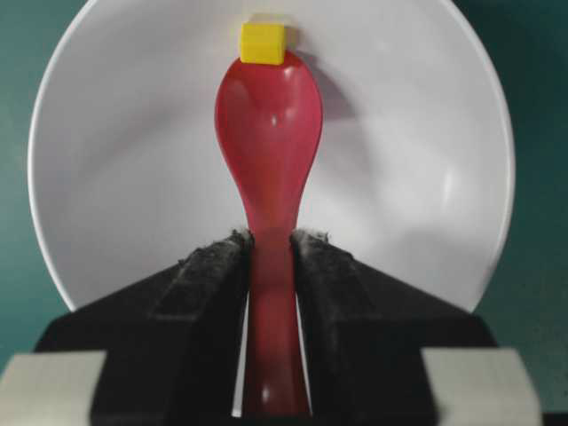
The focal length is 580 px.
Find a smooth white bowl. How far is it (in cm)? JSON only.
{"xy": [411, 182], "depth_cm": 20.6}
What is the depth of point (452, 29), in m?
0.161
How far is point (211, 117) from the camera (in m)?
0.226
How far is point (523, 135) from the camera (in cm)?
22.0
